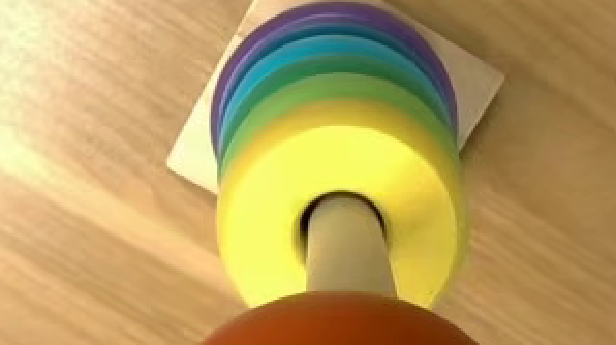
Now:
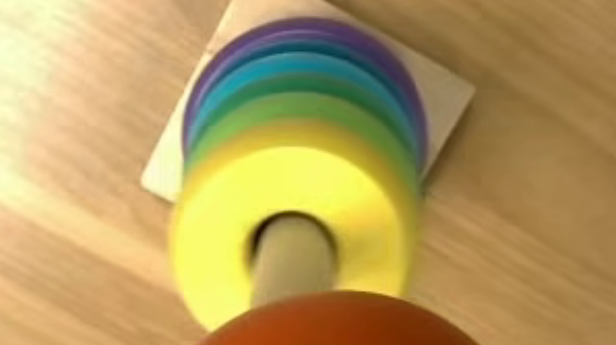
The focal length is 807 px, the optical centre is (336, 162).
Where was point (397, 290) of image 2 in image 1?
[444, 273]
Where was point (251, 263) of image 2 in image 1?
[301, 242]
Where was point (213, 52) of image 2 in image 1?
[244, 35]
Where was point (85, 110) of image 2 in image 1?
[111, 90]
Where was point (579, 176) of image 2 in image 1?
[604, 169]
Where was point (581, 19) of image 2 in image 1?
[611, 11]
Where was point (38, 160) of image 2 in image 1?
[61, 140]
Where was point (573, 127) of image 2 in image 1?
[600, 119]
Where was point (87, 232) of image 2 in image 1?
[109, 214]
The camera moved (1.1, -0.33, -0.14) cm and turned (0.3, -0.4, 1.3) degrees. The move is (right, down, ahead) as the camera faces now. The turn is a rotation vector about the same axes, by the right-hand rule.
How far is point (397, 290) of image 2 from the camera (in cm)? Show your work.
Match in image 1: (444, 273)
Lens distortion: small
With the camera's turn undone = (444, 273) rotated by (-0.3, 0.4, -1.3) degrees = (452, 275)
Disparity in x = 452 - 397 = 55 px
Pixels from centre = 452 - 336 = 116 px
Depth = (focal length × move right - pixels from centre × move ahead) / disparity = (807 × 1.1 - 116 × (-0.14)) / 55 = (887.7 - (-16.24)) / 55 = 903.94 / 55 = 16.4 cm
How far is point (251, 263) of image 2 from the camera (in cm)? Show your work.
Match in image 1: (301, 242)
Lens distortion: small
With the camera's turn undone = (301, 242) rotated by (-0.3, 0.4, -1.3) degrees = (308, 247)
Disparity in x = 308 - 251 = 57 px
Pixels from centre = 308 - 336 = -28 px
Depth = (focal length × move right - pixels from centre × move ahead) / disparity = (807 × 1.1 - (-28) × (-0.14)) / 57 = (887.7 - 3.92) / 57 = 883.78 / 57 = 15.5 cm
